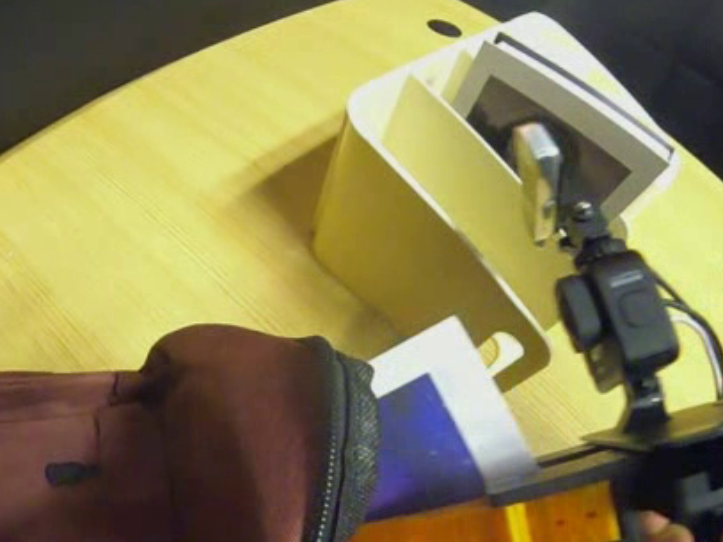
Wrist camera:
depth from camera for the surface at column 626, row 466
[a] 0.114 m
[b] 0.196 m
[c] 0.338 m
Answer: b
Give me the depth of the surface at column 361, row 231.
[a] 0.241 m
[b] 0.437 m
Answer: b
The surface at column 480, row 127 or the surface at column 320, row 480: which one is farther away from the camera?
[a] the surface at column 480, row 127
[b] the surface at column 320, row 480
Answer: a
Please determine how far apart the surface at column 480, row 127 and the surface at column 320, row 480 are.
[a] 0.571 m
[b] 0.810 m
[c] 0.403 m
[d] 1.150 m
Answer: c
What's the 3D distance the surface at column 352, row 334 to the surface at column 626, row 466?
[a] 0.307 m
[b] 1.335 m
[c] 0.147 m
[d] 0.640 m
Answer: a
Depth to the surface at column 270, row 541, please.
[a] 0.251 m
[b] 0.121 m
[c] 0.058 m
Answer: b
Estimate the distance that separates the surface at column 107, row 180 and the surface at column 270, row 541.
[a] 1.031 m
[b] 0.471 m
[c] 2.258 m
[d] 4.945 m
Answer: b
